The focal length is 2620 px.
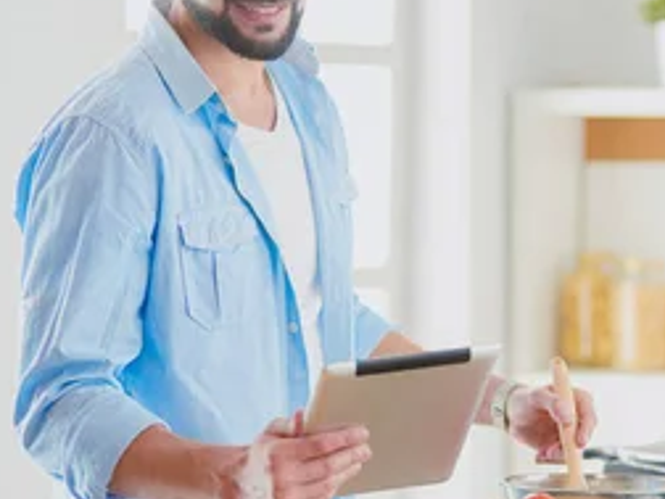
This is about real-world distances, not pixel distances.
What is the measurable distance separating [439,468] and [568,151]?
310 centimetres

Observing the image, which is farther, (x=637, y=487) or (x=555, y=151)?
(x=555, y=151)

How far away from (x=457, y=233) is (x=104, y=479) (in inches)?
109

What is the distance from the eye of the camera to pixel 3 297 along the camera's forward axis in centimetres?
423

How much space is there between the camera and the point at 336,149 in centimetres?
360

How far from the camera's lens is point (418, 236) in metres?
5.75

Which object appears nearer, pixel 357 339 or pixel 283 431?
pixel 283 431

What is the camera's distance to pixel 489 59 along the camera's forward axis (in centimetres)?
578

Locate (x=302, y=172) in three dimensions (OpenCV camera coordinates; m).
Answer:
(-0.04, -0.10, 3.50)

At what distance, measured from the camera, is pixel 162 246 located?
3216 millimetres

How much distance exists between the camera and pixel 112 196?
10.4 ft

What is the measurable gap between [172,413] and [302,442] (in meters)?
0.50

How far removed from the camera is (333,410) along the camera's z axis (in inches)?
111

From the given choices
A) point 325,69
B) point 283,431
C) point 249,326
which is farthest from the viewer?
point 325,69

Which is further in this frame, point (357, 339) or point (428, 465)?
point (357, 339)

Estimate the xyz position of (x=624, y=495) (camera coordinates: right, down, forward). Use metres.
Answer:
(0.34, 0.29, 3.07)

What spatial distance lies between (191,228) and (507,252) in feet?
9.01

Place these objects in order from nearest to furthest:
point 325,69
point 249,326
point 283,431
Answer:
1. point 283,431
2. point 249,326
3. point 325,69

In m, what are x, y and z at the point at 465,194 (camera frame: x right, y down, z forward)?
(0.29, -0.12, 5.71)

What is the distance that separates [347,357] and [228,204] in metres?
0.33

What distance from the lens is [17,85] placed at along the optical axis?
4257 mm

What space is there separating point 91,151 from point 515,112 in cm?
280

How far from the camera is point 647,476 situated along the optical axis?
329 centimetres
